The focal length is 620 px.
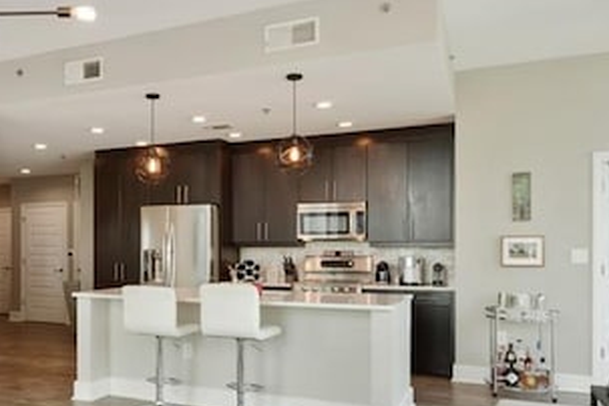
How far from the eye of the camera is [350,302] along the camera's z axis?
182 inches

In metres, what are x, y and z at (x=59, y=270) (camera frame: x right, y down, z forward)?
(-4.18, 1.15, 10.05)

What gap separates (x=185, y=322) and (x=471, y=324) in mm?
2910

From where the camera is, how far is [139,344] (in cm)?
514

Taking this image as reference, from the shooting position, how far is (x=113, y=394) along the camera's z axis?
16.8 ft

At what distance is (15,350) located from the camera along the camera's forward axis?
7.24m

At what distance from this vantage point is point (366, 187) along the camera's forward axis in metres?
7.28

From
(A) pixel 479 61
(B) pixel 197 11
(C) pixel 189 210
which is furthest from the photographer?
(C) pixel 189 210

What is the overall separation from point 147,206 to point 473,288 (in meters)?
3.86

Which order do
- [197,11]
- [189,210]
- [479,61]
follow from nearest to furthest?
1. [197,11]
2. [479,61]
3. [189,210]

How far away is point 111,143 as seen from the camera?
7420mm

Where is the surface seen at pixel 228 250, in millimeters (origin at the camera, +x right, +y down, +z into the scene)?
(-978, 592, 7722)

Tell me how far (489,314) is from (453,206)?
1269 millimetres

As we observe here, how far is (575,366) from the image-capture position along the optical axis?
20.3 feet

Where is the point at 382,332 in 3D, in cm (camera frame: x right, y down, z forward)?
(51, 89, 442)

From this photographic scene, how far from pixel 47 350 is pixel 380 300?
458 cm

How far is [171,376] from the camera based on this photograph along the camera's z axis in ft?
16.4

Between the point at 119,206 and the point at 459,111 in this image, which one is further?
the point at 119,206

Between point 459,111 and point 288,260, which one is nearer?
point 459,111

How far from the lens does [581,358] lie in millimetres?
6178

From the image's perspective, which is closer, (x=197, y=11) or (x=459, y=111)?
(x=197, y=11)

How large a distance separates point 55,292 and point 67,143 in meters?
3.80

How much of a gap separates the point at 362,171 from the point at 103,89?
3.33m
